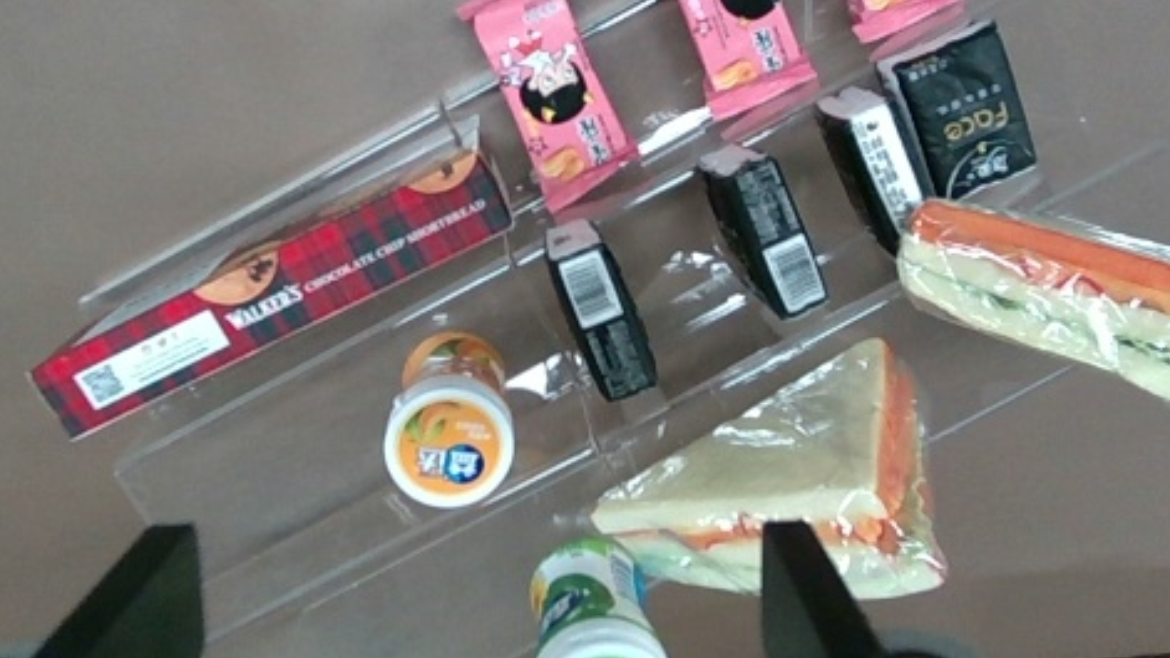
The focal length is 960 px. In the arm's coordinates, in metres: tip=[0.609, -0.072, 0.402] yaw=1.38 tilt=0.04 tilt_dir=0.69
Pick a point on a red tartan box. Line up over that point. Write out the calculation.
Red tartan box: at (279, 291)
Spot straight below the gripper: (510, 217)
Offset right in the image: about -0.109 m
Offset up in the image: about -0.031 m
Image right, in the arm's axes = (cos(yaw), sin(yaw)) = (cos(1.38), sin(1.38)) = (0.190, 0.982)
Image up, in the arm's axes = (-sin(yaw), cos(yaw)) = (-0.982, 0.190)
Move = offset right * image right + offset up * image up = -0.109 * (0.190, 0.982) + (-0.031) * (-0.982, 0.190) = (0.010, -0.113) m
New position = tip + move = (0.609, -0.072) + (0.010, -0.113) = (0.619, -0.185) m
Distance to move = sqrt(0.010^2 + (-0.113)^2) = 0.113 m
Lined up before the move (within 0.02 m)? 0.113 >= 0.02, so no
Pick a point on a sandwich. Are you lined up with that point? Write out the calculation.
Sandwich: at (1109, 309)
Spot straight below the gripper: (510, 217)
Offset right in the image: about 0.229 m
Offset up in the image: about -0.024 m
Image right, in the arm's axes = (cos(yaw), sin(yaw)) = (cos(1.38), sin(1.38)) = (0.190, 0.982)
Image up, in the arm's axes = (-sin(yaw), cos(yaw)) = (-0.982, 0.190)
Move = offset right * image right + offset up * image up = 0.229 * (0.190, 0.982) + (-0.024) * (-0.982, 0.190) = (0.067, 0.220) m
New position = tip + move = (0.609, -0.072) + (0.067, 0.220) = (0.676, 0.148) m
Distance to move = sqrt(0.067^2 + 0.220^2) = 0.230 m
Lined up (within 0.02 m)? 0.230 >= 0.02, so no
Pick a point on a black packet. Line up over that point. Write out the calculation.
Black packet: at (962, 110)
Spot straight below the gripper: (510, 217)
Offset right in the image: about 0.211 m
Offset up in the image: about 0.046 m
Image right, in the arm's axes = (cos(yaw), sin(yaw)) = (cos(1.38), sin(1.38)) = (0.190, 0.982)
Image up, in the arm's axes = (-sin(yaw), cos(yaw)) = (-0.982, 0.190)
Move = offset right * image right + offset up * image up = 0.211 * (0.190, 0.982) + 0.046 * (-0.982, 0.190) = (-0.005, 0.216) m
New position = tip + move = (0.609, -0.072) + (-0.005, 0.216) = (0.604, 0.144) m
Distance to move = sqrt((-0.005)^2 + 0.216^2) = 0.216 m
Lined up before the move (within 0.02 m)? 0.216 >= 0.02, so no
